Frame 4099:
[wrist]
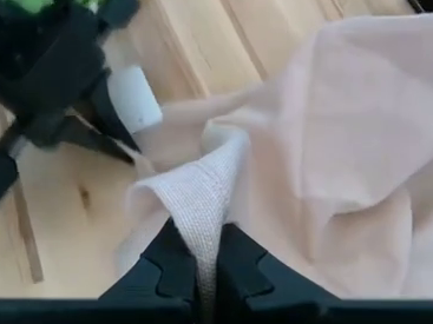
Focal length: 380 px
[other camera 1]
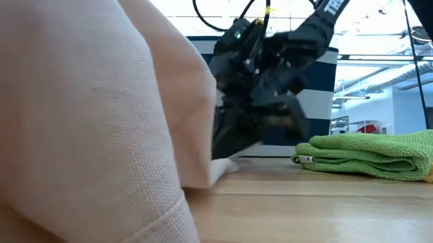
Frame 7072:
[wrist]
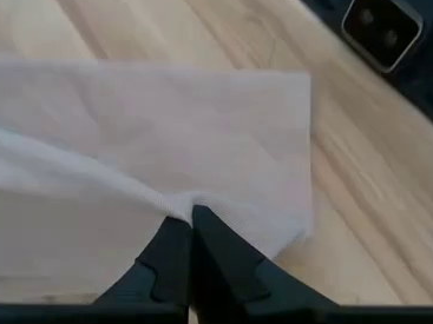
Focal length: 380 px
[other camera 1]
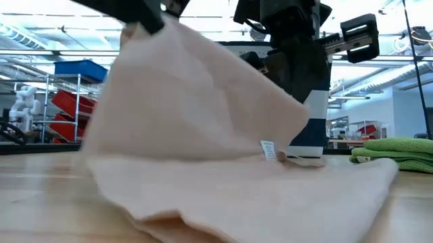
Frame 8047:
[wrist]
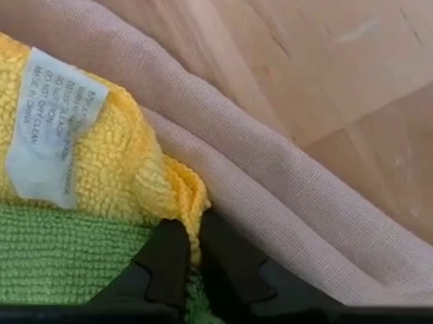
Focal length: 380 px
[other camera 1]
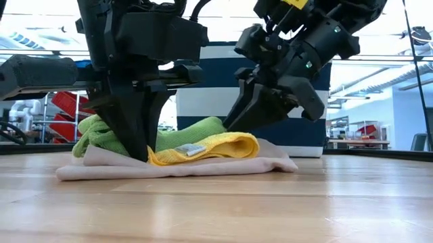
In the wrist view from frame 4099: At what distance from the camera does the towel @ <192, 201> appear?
89 mm.
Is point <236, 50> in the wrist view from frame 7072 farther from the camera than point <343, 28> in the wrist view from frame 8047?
Yep.
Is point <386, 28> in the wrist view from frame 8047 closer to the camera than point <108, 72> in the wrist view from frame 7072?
Yep.
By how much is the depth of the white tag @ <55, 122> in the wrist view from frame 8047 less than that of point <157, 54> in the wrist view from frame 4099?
249 mm.
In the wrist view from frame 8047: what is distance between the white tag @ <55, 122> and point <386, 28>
84 mm.
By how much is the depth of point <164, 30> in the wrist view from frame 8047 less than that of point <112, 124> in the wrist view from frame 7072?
145 mm.
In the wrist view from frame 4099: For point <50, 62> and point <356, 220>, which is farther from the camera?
Point <356, 220>.
